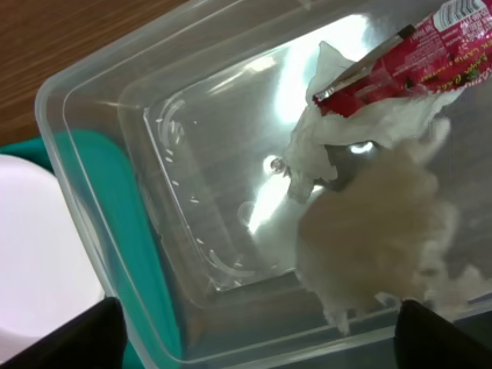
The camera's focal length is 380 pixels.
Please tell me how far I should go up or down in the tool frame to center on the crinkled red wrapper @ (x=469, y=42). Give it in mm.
53 mm up
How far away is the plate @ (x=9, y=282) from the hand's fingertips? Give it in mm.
338 mm
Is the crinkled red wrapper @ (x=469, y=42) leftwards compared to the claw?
No
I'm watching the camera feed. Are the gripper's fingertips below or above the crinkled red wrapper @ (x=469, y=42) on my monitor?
Below
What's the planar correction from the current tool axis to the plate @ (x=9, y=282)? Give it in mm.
227 mm left / 154 mm down
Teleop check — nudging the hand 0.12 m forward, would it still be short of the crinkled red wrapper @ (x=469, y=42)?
Yes
